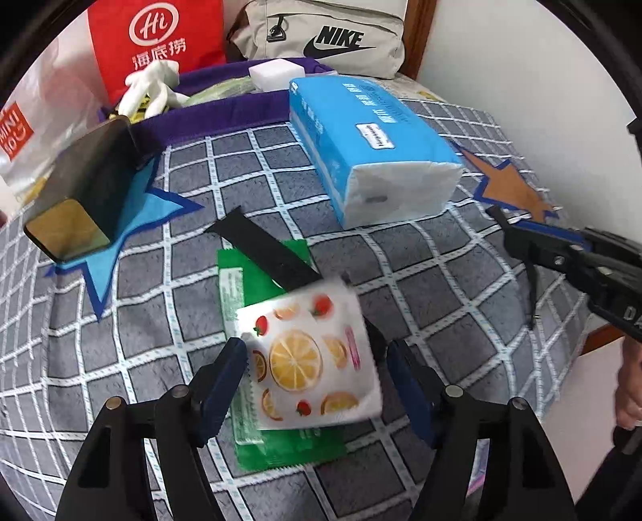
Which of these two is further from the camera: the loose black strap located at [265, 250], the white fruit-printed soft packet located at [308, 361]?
the loose black strap

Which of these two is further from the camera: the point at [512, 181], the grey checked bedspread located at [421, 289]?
the point at [512, 181]

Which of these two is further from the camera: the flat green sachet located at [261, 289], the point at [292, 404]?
the flat green sachet located at [261, 289]

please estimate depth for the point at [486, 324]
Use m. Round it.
0.13 m

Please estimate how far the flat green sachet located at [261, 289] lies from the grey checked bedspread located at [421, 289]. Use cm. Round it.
10 cm

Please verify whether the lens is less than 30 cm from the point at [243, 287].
yep

